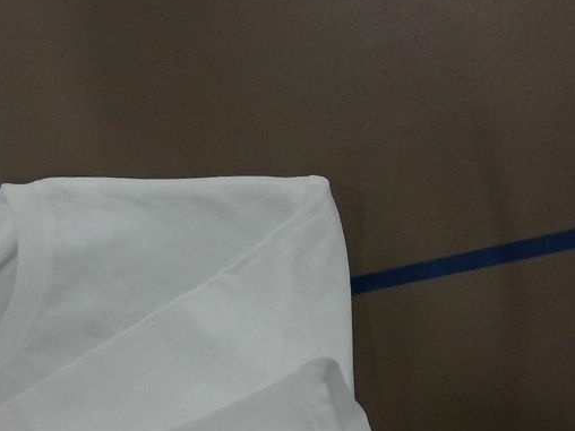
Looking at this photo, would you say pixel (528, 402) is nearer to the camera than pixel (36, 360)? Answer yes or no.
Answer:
Yes.
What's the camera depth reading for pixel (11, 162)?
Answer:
Roughly 34.3 centimetres from the viewpoint.
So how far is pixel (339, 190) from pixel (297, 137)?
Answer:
Roughly 4.0 centimetres in a straight line.
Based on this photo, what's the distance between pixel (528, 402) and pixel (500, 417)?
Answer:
Close to 1.6 centimetres.
